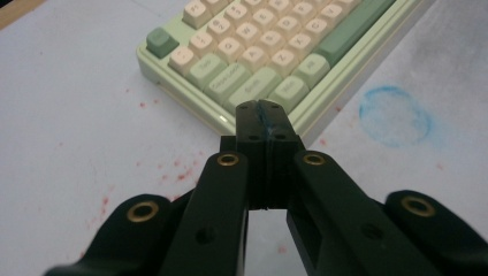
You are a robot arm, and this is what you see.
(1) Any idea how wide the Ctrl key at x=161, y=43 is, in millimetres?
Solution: 20 mm
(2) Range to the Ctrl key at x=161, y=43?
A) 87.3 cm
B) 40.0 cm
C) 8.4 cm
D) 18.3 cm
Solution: D
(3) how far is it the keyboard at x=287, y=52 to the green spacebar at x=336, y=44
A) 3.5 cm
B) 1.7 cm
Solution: A
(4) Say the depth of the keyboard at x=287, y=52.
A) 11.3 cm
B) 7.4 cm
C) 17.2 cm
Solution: C
